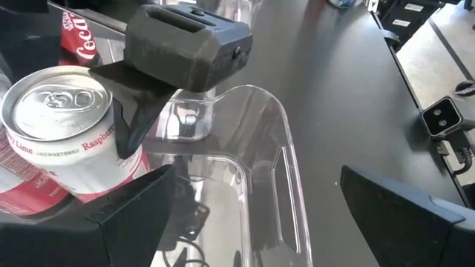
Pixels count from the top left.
**Question:** Rotating the image by a half turn, which half holds the red can at (79, 54), left or right?
**Answer:** right

**Question:** Which half of the photo could you skip when looking for the silver-bodied can at (56, 108), left or right?
**Answer:** right

**Question:** Which side edge, left or right, would the red can at (79, 54) leave the frame through if it took the shortest horizontal path out?
**Answer:** left

**Question:** Should a rope on the silver-bodied can at (56, 108) be pulled rightwards to centre it in the frame?
**Answer:** yes

